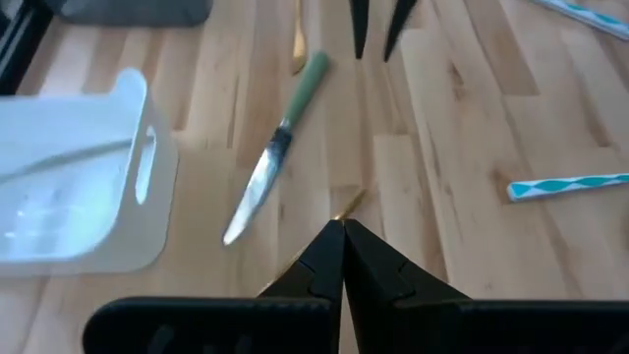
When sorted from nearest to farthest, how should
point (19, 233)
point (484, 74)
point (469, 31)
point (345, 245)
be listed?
point (345, 245) < point (19, 233) < point (484, 74) < point (469, 31)

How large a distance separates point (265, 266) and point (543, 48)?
1.188 ft

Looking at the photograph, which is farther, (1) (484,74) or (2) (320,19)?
(2) (320,19)

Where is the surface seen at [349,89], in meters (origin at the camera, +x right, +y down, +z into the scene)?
(0.032, -0.090, 0.317)

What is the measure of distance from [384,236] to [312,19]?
0.852 feet

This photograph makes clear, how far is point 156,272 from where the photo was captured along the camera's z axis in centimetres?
24.3

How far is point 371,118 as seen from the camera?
302 millimetres

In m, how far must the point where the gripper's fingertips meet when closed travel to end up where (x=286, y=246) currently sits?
0.15

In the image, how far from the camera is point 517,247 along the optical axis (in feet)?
0.81

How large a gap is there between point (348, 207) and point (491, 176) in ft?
0.42

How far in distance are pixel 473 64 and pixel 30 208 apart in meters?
0.43

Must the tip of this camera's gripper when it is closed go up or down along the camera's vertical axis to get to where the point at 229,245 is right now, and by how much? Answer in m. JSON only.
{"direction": "down", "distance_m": 0.032}

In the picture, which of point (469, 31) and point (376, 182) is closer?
point (376, 182)

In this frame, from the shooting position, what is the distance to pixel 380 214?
261 mm

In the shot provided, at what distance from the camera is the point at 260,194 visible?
10.61 inches

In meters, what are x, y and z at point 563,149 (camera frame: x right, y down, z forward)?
(0.222, -0.028, 0.284)

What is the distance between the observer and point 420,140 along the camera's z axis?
291mm

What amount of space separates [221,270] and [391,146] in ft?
0.59

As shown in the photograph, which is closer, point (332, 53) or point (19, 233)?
point (19, 233)

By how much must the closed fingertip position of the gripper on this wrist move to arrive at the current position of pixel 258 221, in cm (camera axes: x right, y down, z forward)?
(-5.7, 1.4, 15.1)

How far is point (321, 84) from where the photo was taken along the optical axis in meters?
0.32

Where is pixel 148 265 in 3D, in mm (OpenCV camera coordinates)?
(-131, 66, 246)

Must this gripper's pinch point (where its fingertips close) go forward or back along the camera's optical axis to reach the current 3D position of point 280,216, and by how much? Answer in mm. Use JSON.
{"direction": "forward", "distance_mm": 152}

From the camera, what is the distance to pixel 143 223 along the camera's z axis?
0.21 metres

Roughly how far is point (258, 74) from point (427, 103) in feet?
0.56

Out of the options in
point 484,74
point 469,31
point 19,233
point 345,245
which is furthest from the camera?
point 469,31

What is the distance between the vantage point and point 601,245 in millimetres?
246
